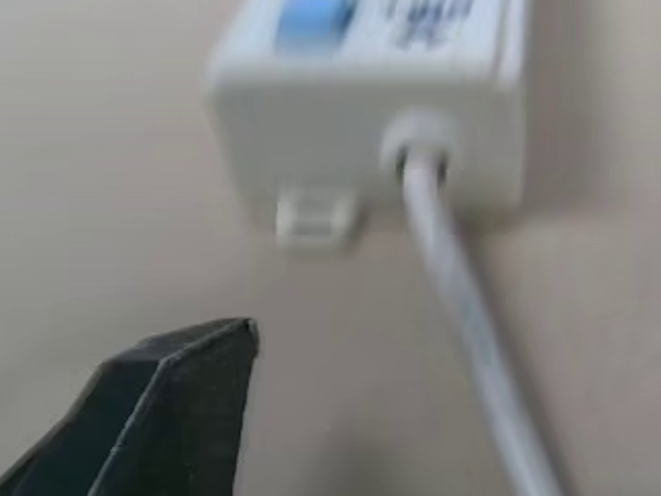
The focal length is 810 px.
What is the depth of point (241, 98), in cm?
15.8
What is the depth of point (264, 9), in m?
0.169
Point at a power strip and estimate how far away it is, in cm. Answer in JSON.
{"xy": [372, 43], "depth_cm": 15.8}
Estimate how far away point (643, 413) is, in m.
0.146
